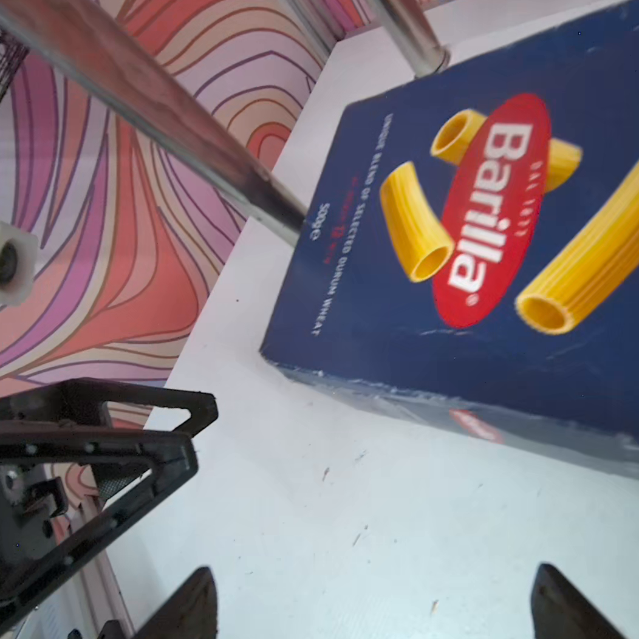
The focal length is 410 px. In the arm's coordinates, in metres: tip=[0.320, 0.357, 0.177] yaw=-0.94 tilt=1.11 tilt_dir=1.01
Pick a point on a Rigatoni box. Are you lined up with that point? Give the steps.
Rigatoni box: at (623, 263)
Spot straight below the gripper: (425, 590)
Gap right in the image ≈ 0.071 m
Gap up in the image ≈ 0.073 m
Image right, in the arm's axes = (cos(yaw), sin(yaw)) = (cos(-0.94), sin(-0.94)) = (0.590, -0.808)
Image up, in the arm's axes = (-sin(yaw), cos(yaw)) = (0.808, 0.590)
Move = gap right · image right + gap up · image up = 0.071 · (0.590, -0.808) + 0.073 · (0.808, 0.590) = (0.101, -0.014) m
Goal = tip + move = (0.320, 0.357) + (0.101, -0.014) = (0.421, 0.343) m
Distance to move = √(0.101² + (-0.014)²) = 0.102 m
Lined up (within 0.02 m)? 0.102 ≥ 0.02, so no
